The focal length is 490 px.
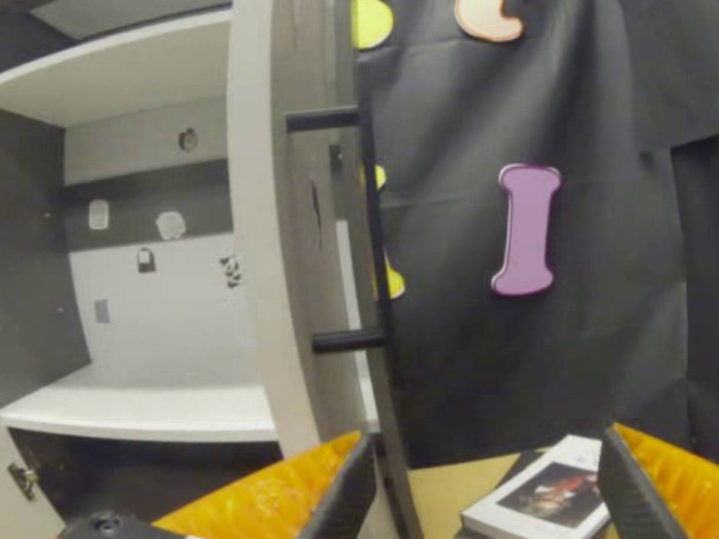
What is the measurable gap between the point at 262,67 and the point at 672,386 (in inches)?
42.29

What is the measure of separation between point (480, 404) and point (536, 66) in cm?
82.5

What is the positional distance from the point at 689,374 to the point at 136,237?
1082 millimetres

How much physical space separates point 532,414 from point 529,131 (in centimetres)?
68.3

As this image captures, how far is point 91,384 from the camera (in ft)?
1.964

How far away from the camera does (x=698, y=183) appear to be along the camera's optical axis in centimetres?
69.0

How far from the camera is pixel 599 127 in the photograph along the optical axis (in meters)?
0.854

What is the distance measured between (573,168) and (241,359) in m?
0.743

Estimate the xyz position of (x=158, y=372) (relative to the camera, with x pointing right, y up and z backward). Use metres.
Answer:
(-0.323, -0.181, -0.688)

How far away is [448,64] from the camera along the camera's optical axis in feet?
2.886

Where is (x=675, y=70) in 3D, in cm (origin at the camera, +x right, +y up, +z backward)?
(55.8, 42.1, -65.7)

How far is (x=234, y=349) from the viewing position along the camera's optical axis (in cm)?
68.6

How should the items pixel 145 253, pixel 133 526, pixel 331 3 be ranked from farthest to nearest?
1. pixel 145 253
2. pixel 331 3
3. pixel 133 526

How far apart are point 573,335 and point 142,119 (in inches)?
36.54

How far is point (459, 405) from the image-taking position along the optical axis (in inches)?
37.02

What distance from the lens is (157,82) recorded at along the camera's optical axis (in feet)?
1.786

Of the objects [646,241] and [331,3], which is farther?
[646,241]

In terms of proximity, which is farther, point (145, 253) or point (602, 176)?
point (602, 176)

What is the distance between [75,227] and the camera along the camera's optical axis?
0.679m

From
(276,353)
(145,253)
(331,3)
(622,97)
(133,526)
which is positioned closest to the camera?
(133,526)

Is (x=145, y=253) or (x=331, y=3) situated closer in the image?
(x=331, y=3)

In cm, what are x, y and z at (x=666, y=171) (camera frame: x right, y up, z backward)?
(61.4, 22.6, -79.9)

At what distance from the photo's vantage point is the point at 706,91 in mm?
584
